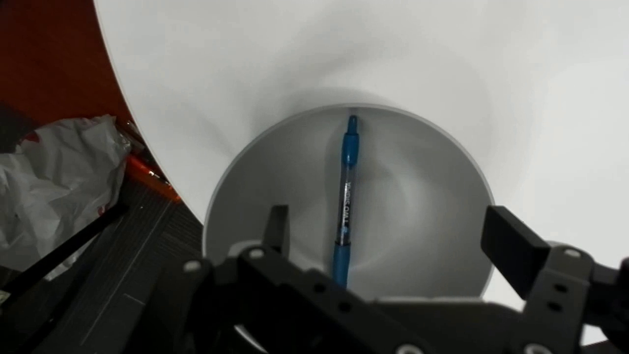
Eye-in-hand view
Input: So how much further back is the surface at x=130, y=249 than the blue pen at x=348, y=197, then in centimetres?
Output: approximately 85.7 cm
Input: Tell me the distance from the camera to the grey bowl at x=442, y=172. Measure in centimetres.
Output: approximately 23.0 cm
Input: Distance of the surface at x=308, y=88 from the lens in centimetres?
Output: approximately 24.6 cm
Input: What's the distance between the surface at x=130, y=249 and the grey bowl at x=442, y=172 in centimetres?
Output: approximately 111.0 cm
